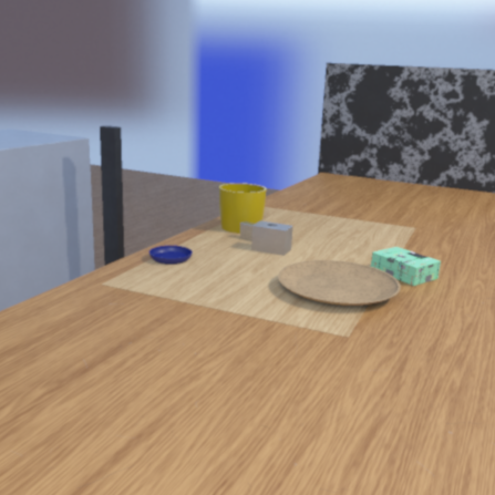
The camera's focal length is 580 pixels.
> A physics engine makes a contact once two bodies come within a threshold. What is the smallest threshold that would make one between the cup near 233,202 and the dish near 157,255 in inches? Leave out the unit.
6.4
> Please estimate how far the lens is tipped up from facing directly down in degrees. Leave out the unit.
73
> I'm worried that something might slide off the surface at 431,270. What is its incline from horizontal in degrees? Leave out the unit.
89
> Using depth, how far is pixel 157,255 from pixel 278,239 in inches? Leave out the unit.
8.3
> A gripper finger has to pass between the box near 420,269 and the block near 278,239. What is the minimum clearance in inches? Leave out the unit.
6.0
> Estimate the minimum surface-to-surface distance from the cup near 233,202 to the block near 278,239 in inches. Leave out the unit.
2.7
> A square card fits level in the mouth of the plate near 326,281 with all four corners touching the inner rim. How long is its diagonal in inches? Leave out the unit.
6.9
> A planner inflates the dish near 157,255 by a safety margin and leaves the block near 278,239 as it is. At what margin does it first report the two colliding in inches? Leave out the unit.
4.6
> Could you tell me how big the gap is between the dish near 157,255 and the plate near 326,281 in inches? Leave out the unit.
6.4
